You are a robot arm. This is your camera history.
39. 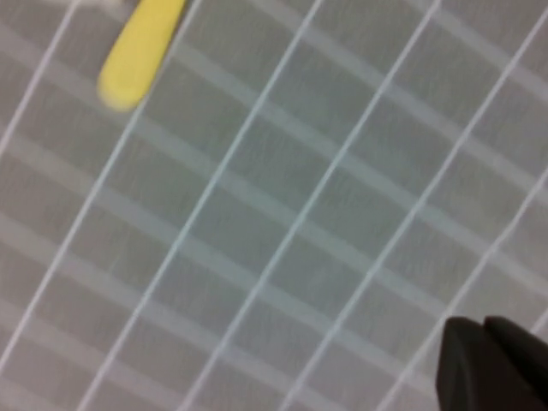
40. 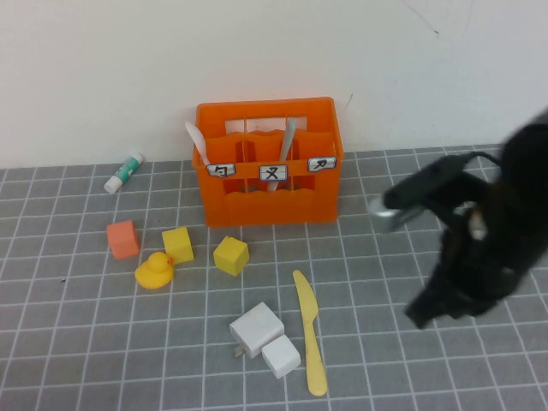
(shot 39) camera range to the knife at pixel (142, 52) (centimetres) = 25.2
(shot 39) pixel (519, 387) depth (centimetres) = 8.5
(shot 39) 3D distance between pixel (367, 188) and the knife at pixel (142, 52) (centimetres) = 13.3
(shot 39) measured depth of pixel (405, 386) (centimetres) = 30.8
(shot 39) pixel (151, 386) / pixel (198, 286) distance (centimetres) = 6.6
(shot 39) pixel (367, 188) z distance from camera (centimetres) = 27.8
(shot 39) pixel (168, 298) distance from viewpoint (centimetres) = 28.5
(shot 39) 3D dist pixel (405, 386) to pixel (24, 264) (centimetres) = 22.4
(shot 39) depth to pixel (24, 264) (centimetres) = 27.5
